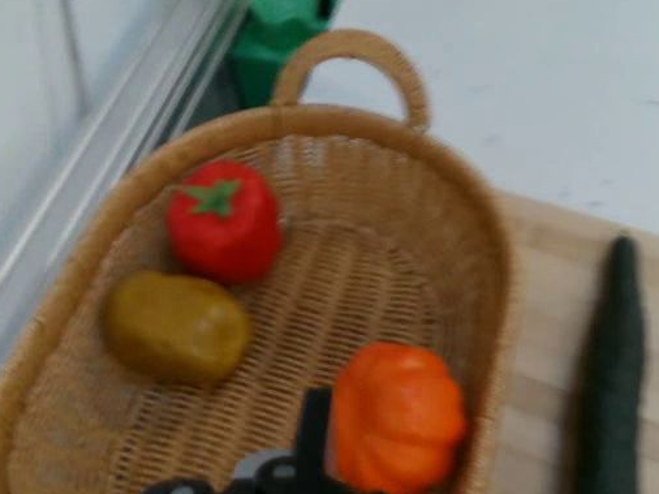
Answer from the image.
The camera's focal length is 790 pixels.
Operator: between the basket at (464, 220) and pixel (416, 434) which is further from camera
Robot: the basket at (464, 220)
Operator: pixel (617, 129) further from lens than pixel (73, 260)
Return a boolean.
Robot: true
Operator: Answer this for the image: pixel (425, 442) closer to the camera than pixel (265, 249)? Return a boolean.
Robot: true
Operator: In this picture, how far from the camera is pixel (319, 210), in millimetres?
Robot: 558 mm
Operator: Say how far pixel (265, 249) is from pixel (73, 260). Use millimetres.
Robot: 114 mm
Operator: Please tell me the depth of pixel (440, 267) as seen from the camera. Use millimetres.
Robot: 515 mm
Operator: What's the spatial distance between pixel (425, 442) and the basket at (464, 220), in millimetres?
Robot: 165 mm
